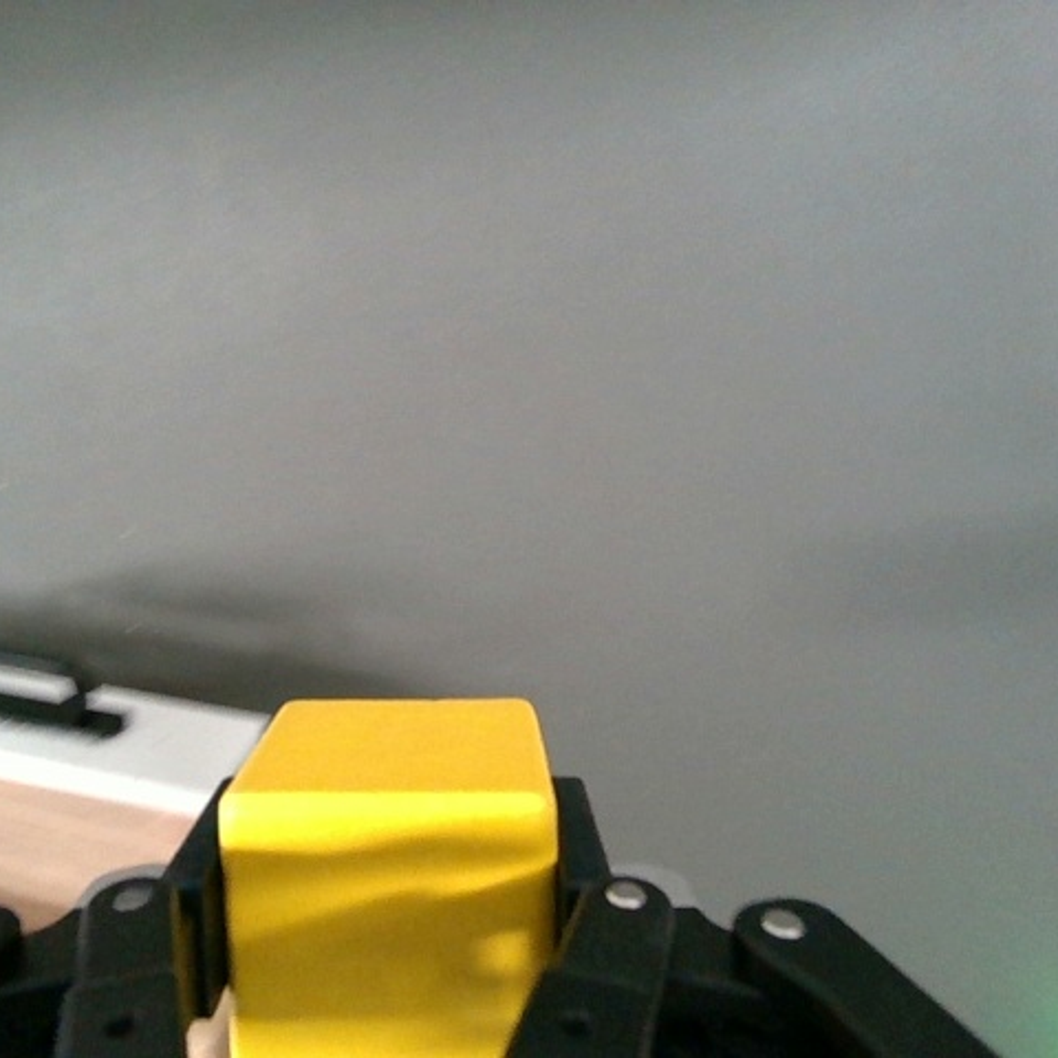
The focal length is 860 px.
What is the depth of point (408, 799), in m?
0.118
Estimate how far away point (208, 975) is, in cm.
12.7
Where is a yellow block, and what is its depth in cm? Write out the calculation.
Location: (386, 827)
Endpoints: (225, 878), (552, 878)
Apparent span = 552 - 225 = 327 px
Real span ~ 4.5 cm
Distance = focal length * real span / apparent span = 860 * 4.5 / 327 = 11.8 cm
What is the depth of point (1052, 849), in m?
0.542
